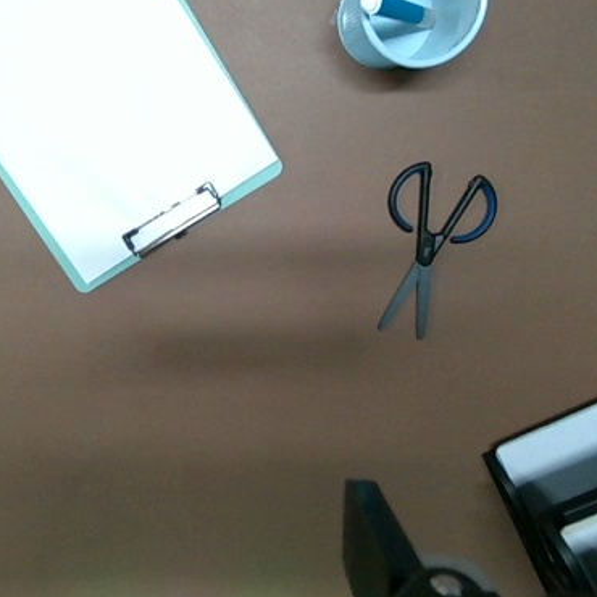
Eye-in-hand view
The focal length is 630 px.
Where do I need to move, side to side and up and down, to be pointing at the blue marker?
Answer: Right 12.7 cm and up 20.7 cm.
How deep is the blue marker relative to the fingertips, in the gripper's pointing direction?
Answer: 27.9 cm.
